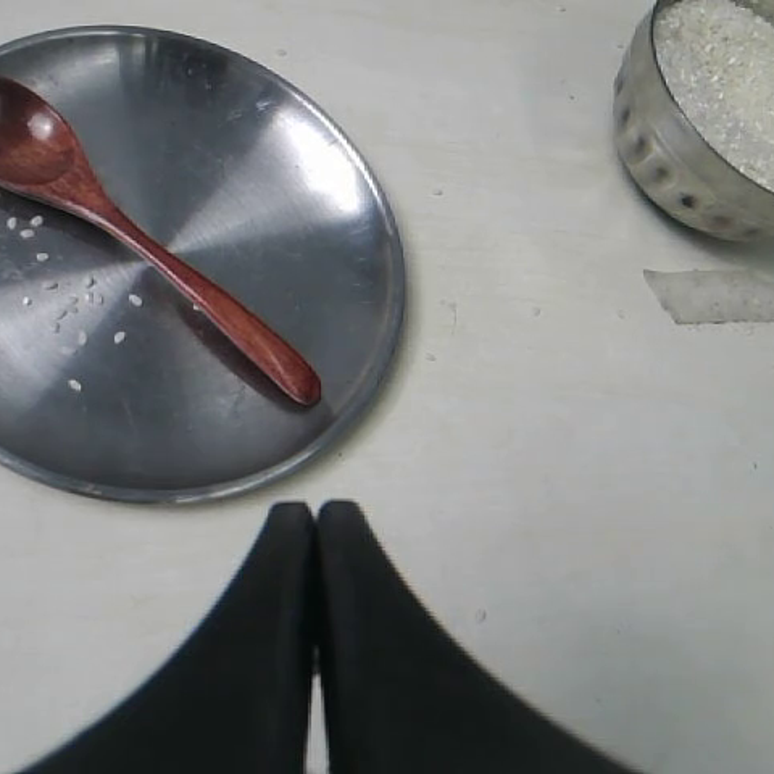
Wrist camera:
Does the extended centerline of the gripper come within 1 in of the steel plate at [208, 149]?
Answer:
no
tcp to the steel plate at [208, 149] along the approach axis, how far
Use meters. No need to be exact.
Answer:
0.24 m
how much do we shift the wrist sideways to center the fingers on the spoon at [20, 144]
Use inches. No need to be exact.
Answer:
4 in left
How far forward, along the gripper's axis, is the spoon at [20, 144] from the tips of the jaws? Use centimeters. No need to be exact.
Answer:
21 cm
